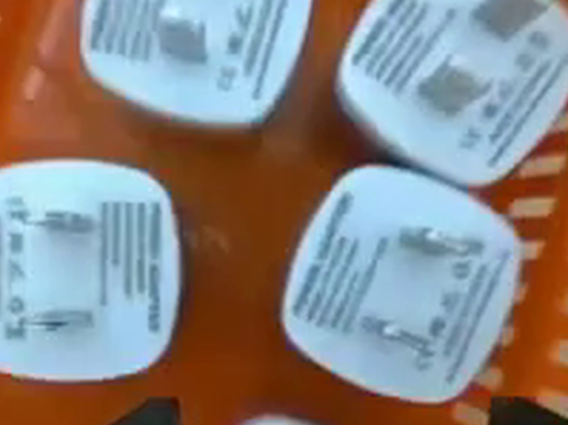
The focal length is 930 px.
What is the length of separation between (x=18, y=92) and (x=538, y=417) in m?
0.106

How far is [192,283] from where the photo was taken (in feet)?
0.533

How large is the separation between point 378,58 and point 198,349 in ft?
0.203

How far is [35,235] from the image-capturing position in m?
0.124

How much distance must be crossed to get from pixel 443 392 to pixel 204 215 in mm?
55

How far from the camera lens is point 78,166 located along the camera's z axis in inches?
4.92

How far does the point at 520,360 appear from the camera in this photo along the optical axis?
0.140 m

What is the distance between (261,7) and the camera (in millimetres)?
132

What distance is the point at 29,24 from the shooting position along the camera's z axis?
0.162 metres

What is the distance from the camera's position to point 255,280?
0.535ft

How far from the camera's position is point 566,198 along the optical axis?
0.140 m

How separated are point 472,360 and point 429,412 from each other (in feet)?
0.116

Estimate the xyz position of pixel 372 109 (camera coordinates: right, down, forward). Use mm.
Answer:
(12, -14, 131)

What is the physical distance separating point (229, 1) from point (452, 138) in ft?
0.120

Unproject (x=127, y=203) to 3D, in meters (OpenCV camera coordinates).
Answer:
(-0.021, -0.001, 0.125)

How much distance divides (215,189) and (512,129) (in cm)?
5.5

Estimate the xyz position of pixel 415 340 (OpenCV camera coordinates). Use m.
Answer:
(0.018, 0.018, 0.130)

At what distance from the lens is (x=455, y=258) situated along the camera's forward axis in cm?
13.1
